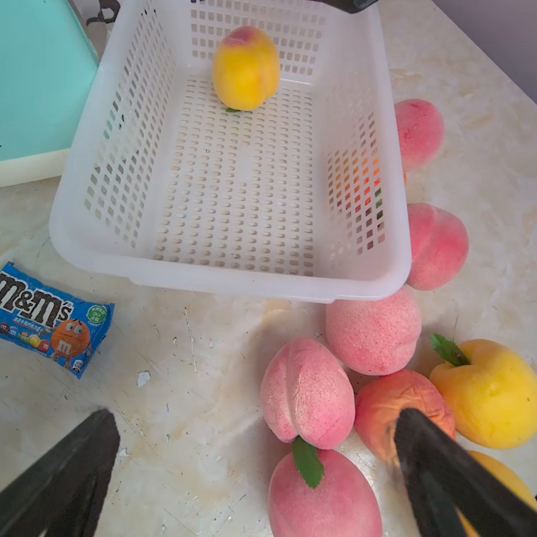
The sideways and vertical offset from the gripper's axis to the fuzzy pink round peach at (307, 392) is 0.040 m right and 0.091 m down.
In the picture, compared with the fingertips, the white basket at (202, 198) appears higher.
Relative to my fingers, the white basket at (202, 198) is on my left.
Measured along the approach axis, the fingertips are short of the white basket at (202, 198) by 0.263 m.
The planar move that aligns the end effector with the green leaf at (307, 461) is 0.038 m right and 0.122 m down.
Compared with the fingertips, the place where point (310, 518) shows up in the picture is lower.
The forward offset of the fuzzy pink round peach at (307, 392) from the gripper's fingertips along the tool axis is 0.090 m.
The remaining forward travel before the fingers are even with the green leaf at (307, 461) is 0.062 m.
